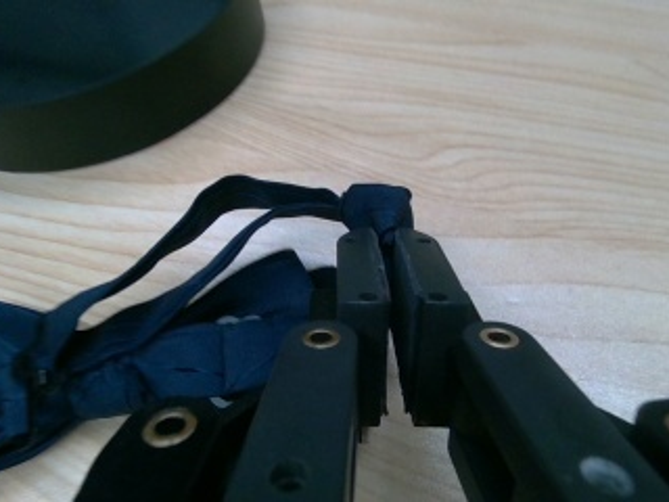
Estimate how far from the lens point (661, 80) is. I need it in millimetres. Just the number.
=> 171
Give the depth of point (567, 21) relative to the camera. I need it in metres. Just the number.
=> 0.195
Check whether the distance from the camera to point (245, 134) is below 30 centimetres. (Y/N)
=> Y
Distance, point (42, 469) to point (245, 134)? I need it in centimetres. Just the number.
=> 12.0
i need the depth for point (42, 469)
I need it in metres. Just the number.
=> 0.112
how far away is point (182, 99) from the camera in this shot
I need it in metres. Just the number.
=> 0.167
